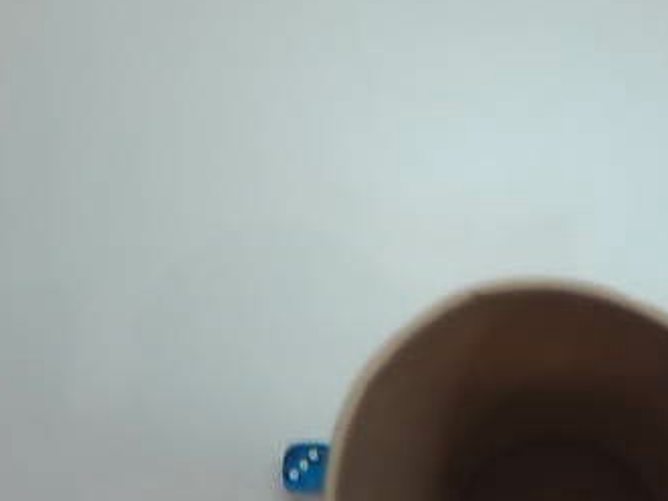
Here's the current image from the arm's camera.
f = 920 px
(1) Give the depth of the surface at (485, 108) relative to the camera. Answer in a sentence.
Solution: Looking through the camera, the surface at (485, 108) is about 29cm away.
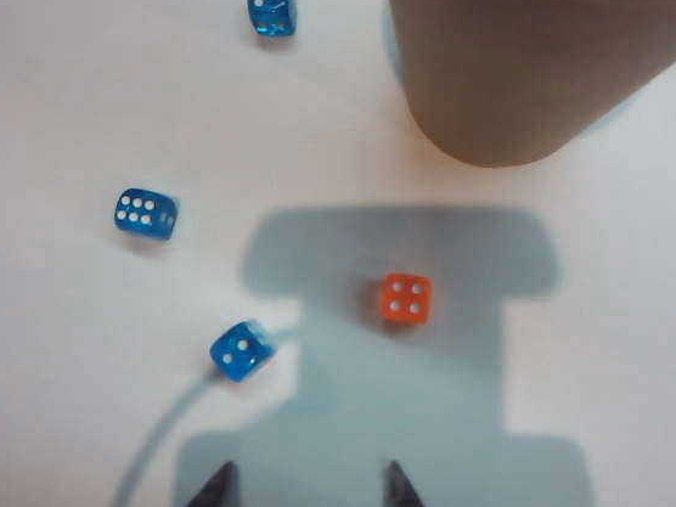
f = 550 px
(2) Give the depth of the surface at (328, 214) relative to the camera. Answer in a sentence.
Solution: Looking through the camera, the surface at (328, 214) is about 15cm away.
